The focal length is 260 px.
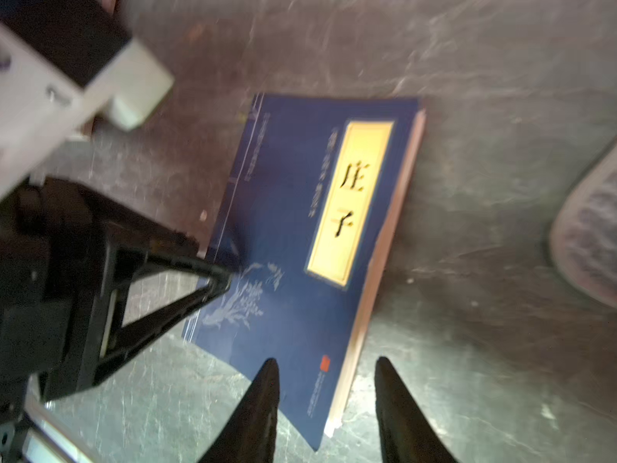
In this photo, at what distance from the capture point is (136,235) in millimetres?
120

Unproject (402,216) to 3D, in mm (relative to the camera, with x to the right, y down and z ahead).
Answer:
(64, -10, 172)

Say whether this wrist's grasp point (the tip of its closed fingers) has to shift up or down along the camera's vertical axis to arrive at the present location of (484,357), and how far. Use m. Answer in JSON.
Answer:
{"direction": "down", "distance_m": 0.020}

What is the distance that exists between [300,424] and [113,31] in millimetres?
192

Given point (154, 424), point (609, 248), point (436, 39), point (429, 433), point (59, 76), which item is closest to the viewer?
point (429, 433)

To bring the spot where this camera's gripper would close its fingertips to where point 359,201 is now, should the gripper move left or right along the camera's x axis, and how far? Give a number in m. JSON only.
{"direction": "right", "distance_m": 0.024}

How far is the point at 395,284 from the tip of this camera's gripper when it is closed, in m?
0.09

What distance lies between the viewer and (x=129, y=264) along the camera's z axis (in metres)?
0.12

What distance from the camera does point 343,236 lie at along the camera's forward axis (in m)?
0.16

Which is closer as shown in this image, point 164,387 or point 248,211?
point 248,211

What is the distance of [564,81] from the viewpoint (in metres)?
0.15

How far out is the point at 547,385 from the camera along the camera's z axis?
13.7 cm

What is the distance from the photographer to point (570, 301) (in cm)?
13.7

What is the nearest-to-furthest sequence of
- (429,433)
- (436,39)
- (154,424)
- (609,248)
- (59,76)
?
(429,433), (59,76), (609,248), (436,39), (154,424)

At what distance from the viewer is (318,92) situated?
0.665ft

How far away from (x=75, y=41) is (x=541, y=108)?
235mm

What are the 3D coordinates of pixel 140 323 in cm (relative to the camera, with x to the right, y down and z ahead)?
(-8.7, 4.5, 14.2)

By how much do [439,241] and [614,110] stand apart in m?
0.12

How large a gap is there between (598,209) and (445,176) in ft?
0.27

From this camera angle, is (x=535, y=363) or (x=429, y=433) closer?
(x=429, y=433)

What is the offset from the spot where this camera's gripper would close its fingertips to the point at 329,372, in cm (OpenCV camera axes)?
(0.5, 2.3, 4.9)

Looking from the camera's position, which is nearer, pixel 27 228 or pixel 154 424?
pixel 27 228

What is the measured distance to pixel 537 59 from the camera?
15.4 cm

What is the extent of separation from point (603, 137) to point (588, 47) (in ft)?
0.18

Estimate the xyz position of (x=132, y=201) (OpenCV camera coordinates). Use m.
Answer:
(-0.165, -0.027, 0.257)

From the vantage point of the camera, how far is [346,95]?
195 millimetres

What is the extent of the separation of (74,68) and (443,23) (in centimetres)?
21.2
